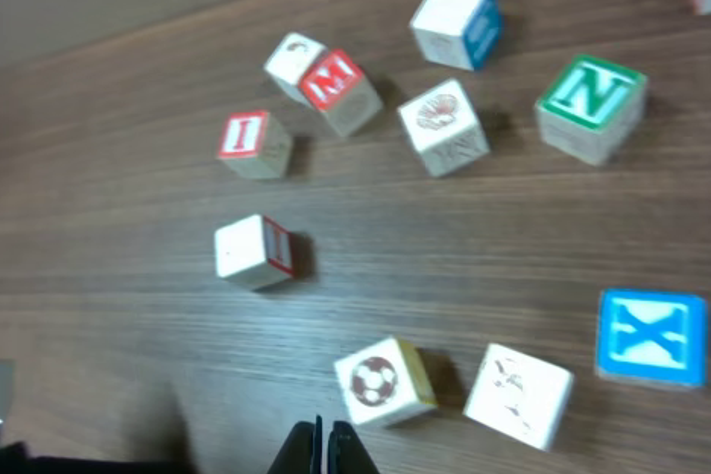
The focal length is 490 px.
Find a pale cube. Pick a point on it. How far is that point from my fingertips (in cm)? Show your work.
Where the fingertips would meet: pixel (322, 444), depth ≈ 9.5 cm
Pale cube: pixel (521, 388), depth ≈ 18.0 cm
Forward = object depth - fingertip depth = 18.0 - 9.5 = 8.5 cm
Right of the fingertips ≈ 7.3 cm
Down from the fingertips ≈ 1.1 cm
Distance = sqrt(forward^2 + right^2 + down^2) = sqrt(8.5^2 + 7.3^2 + 1.1^2) = 11.3 cm
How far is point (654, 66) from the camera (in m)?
0.221
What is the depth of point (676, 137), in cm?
20.8
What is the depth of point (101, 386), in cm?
32.7
